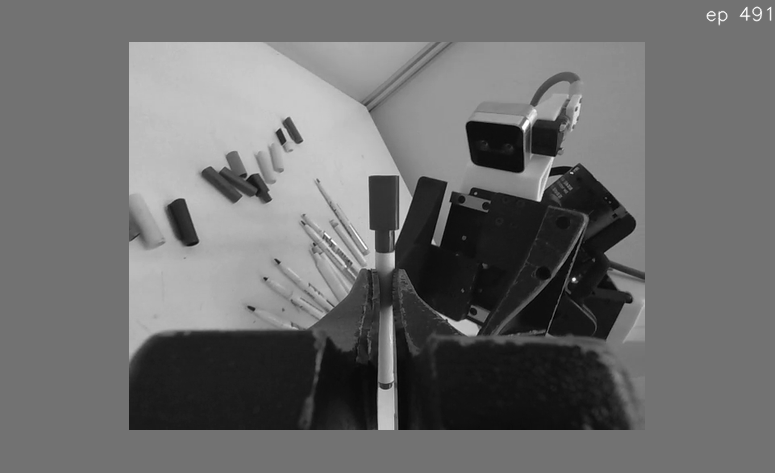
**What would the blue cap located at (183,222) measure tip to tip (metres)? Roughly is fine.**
0.04 meters

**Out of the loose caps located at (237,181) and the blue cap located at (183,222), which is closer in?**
the blue cap

